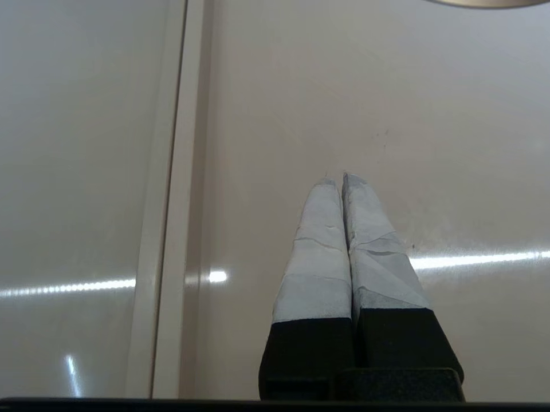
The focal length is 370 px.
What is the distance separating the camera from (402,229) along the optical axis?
0.825ft

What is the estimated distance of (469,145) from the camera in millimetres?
271

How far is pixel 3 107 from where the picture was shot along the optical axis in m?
0.321

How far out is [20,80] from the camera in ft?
1.084

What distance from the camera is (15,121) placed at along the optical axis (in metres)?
0.315

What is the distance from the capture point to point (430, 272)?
238 millimetres

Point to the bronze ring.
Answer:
[488,3]

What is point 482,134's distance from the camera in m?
0.273
